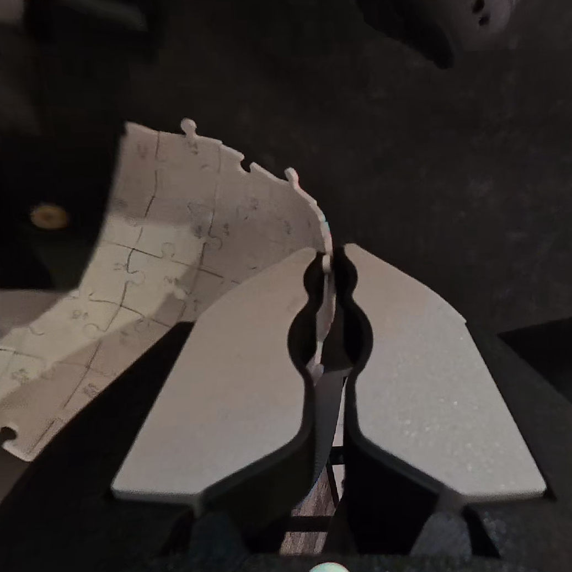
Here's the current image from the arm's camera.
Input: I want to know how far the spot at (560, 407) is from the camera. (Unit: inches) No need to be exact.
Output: 3 in
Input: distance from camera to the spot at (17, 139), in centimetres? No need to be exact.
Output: 7 cm
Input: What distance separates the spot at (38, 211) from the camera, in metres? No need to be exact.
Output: 0.08 m
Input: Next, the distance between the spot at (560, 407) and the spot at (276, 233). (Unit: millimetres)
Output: 120 mm
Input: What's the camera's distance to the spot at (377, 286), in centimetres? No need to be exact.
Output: 10 cm
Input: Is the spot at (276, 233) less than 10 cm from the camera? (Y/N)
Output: N
